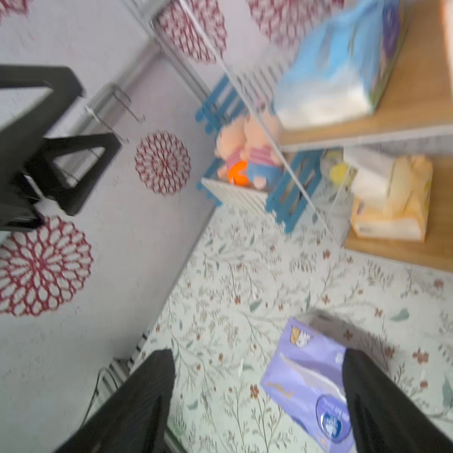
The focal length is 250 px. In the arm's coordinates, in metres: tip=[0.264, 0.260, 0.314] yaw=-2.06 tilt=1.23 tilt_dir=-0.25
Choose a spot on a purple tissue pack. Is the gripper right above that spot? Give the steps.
Purple tissue pack: at (302, 382)
Where the gripper would land: (414, 423)
Error right in the picture: about -0.111 m
Error up in the picture: about 0.040 m
Picture right, in the arm's axes = (cos(yaw), sin(yaw)) = (cos(-2.06), sin(-2.06)) = (-0.470, -0.883)
Picture up, in the arm's axes = (-sin(yaw), cos(yaw)) = (0.883, -0.470)
Move = error right * picture right + error up * picture up = -0.111 * (-0.470, -0.883) + 0.040 * (0.883, -0.470) = (0.087, 0.079) m
Target = tip + move = (0.264, 0.260) + (0.087, 0.079) = (0.351, 0.339) m
Distance to move = sqrt(0.087^2 + 0.079^2) = 0.118 m
Lined up (within 0.02 m)? 0.118 >= 0.02, so no
